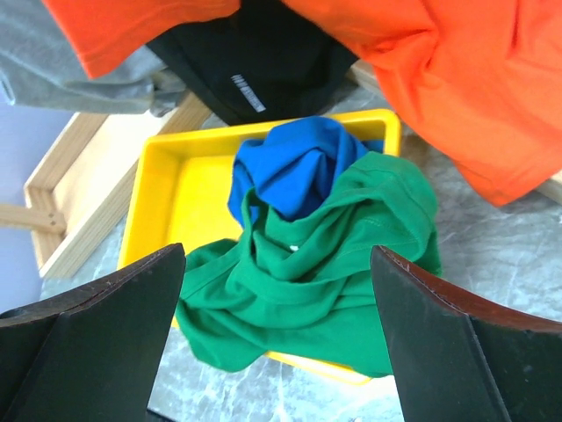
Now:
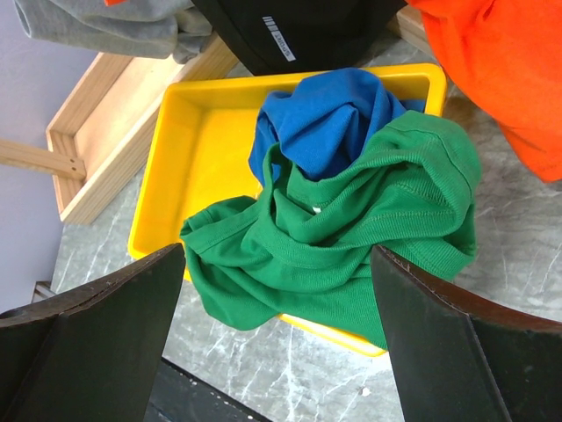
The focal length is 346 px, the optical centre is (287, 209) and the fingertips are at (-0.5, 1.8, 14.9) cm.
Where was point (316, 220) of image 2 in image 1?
[294, 257]
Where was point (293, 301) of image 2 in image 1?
[279, 337]
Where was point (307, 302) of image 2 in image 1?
[293, 338]
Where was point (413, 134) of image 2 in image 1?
[374, 174]
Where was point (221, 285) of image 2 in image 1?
[209, 328]
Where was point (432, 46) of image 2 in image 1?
[385, 93]
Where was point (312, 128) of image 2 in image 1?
[284, 172]
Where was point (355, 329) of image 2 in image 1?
[340, 359]
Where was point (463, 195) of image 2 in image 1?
[422, 225]
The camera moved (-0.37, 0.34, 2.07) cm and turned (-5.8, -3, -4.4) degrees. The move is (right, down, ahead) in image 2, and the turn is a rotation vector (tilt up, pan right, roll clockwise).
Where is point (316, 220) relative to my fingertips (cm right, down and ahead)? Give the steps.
Same point in image 1: (294, 257)
Lens distortion: small
With the camera's turn undone = (294, 257) rotated by (5.8, 3, 4.4) degrees = (310, 223)
Parallax in x = 310 − 316 = -6 px, too small to triangulate
Estimated depth ≈ 26.2 cm
Right of the camera = (x − centre x) × depth / focal length = (316 − 287) × 26.2 / 346 = 2.2 cm
Down from the camera = (y − centre y) × depth / focal length = (220 − 209) × 26.2 / 346 = 0.8 cm
From the fingertips = (right, down, depth) − fingertips = (2.2, 0.8, 26.2) − (-0.5, 1.8, 14.9) = (2.7, -1.0, 11.3) cm
If I closed now, would that point be between the fingertips? no
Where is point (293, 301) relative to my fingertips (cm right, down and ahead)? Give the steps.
Same point in image 1: (279, 337)
Lens distortion: small
With the camera's turn undone = (279, 337) rotated by (5.8, 3, 4.4) degrees = (289, 298)
Parallax in x = 289 − 293 = -4 px, too small to triangulate
Estimated depth ≈ 30.8 cm
Right of the camera = (x − centre x) × depth / focal length = (293 − 287) × 30.8 / 346 = 0.5 cm
Down from the camera = (y − centre y) × depth / focal length = (301 − 209) × 30.8 / 346 = 8.2 cm
From the fingertips = (right, down, depth) − fingertips = (0.5, 8.2, 30.8) − (-0.5, 1.8, 14.9) = (1.0, 6.4, 15.9) cm
If I closed now, would that point be between the fingertips? no
